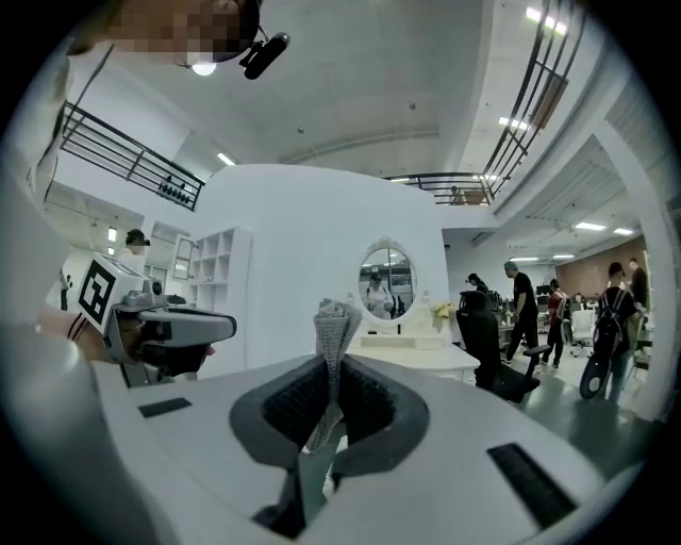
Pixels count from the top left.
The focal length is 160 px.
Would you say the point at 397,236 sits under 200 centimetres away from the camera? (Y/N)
Y
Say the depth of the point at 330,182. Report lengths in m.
Estimated at 1.611 metres.
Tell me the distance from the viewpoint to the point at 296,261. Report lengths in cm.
155.1 centimetres.
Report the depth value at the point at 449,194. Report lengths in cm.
Approximately 277.1 centimetres.
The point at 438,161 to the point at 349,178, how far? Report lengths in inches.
About 190.4 inches.
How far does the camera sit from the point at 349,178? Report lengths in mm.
1557 millimetres or so.
